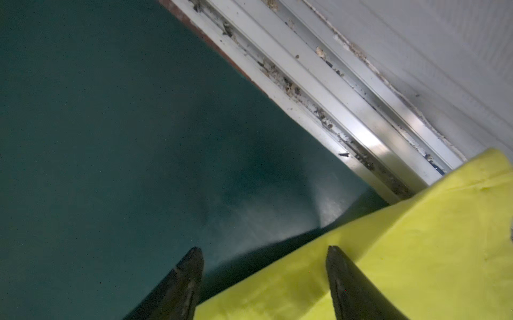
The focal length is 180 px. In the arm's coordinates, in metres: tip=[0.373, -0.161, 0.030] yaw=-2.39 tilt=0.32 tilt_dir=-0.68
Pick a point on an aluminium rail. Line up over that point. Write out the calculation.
Aluminium rail: at (347, 111)
Spot straight below the gripper: (268, 238)
Gap right in the picture ~ 0.048 m
Gap up in the picture ~ 0.075 m
Picture right, in the arm's axes = (cos(yaw), sin(yaw)) = (cos(-2.39), sin(-2.39)) = (-0.731, -0.683)
Picture up, in the arm's axes = (-sin(yaw), cos(yaw)) = (0.683, -0.731)
Move = gap right * picture right + gap up * picture up = 0.048 * (-0.731, -0.683) + 0.075 * (0.683, -0.731) = (0.016, -0.088) m
Goal = tip + move = (0.373, -0.161) + (0.016, -0.088) = (0.389, -0.249) m
Length of the move = sqrt(0.016**2 + (-0.088)**2) = 0.089 m
Lined up to begin with (within 0.02 m)? 0.089 >= 0.02, so no
